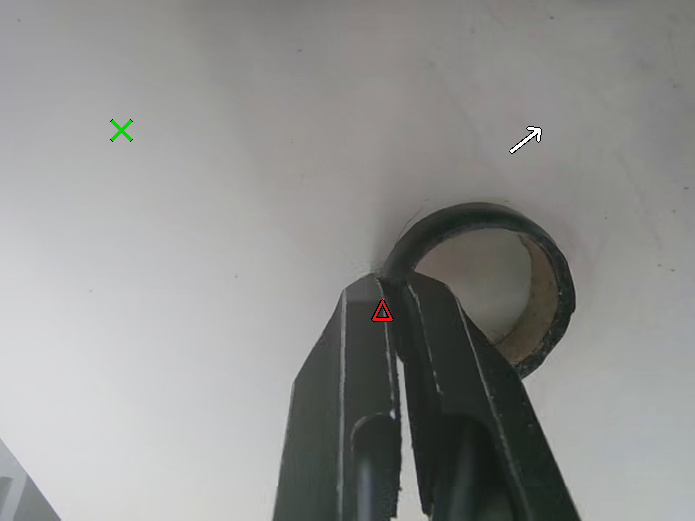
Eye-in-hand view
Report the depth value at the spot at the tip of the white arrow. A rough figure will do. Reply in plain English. Depth: 89 mm.
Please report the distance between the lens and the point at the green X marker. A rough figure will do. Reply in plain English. The camera is 91 mm from the point at the green X marker.
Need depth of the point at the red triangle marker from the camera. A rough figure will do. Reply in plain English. About 80 mm.
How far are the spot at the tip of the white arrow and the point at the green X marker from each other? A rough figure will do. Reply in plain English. Somewhere around 89 mm.
